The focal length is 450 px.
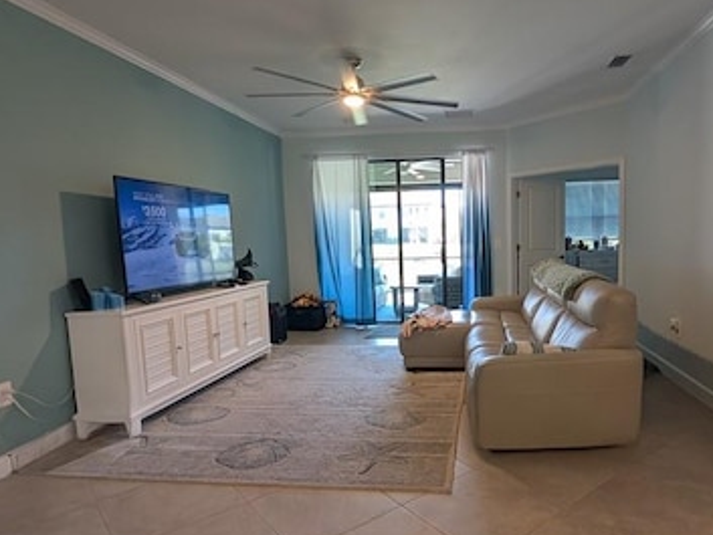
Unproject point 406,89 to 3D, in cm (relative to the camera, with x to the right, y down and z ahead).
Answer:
(54, -170, 432)

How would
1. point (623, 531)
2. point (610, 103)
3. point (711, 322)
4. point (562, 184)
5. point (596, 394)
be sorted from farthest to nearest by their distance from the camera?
1. point (562, 184)
2. point (610, 103)
3. point (711, 322)
4. point (596, 394)
5. point (623, 531)

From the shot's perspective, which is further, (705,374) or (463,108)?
(463,108)

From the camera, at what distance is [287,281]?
20.8 ft

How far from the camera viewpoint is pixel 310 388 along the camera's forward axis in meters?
3.67

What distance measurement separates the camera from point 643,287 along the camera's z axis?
3.79 meters

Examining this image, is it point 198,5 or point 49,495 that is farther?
point 198,5

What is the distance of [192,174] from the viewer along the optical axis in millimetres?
4419

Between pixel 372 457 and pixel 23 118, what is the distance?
2699mm

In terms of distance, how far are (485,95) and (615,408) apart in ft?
10.9

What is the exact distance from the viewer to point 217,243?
4.28 meters

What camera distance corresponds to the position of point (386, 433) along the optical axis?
2729 millimetres

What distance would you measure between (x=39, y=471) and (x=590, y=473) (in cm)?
289

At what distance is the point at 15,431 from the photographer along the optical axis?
278 cm

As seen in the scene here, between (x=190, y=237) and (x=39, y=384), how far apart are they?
141cm

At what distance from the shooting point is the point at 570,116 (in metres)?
4.66

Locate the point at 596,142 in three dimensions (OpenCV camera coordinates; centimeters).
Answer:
(257, -133, 439)

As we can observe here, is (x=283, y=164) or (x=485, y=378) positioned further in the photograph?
(x=283, y=164)

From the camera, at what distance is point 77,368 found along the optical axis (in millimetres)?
3109

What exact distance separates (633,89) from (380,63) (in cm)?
243

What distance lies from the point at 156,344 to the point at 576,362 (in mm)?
2652

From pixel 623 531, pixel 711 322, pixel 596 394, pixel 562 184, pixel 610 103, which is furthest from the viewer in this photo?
pixel 562 184

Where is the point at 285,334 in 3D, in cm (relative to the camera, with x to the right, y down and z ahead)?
(-76, 80, 558)
